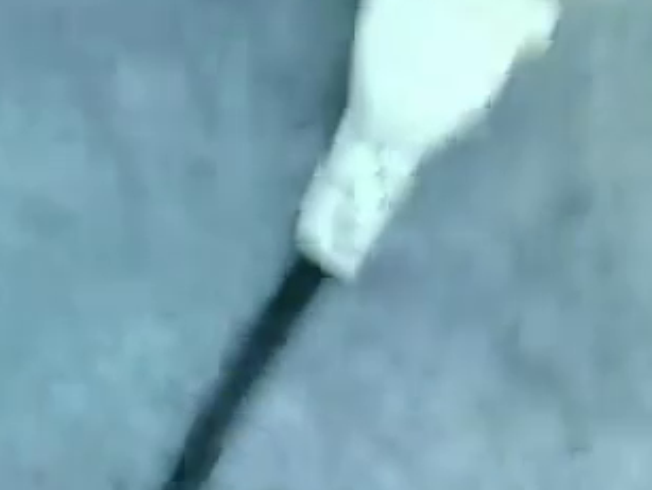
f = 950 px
| lens-to-point at (56, 321) distance (centimeters) | 12.6 |
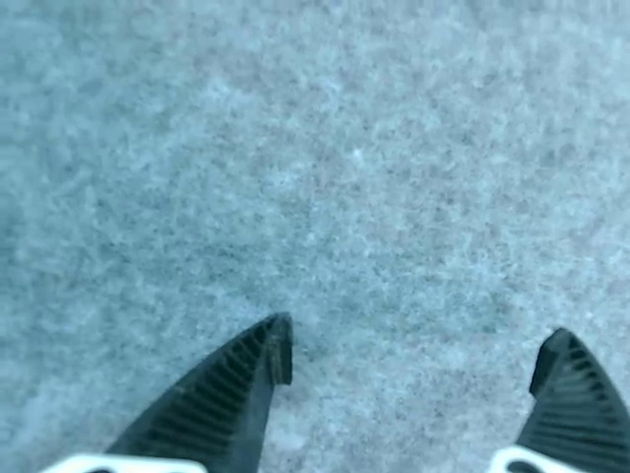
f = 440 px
| lens-to-point at (42, 328) distance (centimeters) | 10.9 |
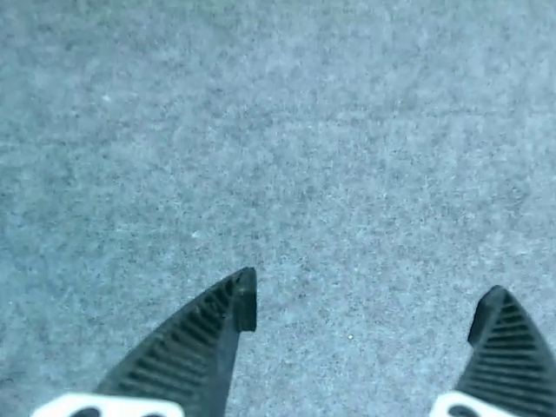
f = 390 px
| lens-to-point at (12, 89) distance (centimeters) | 19.9 |
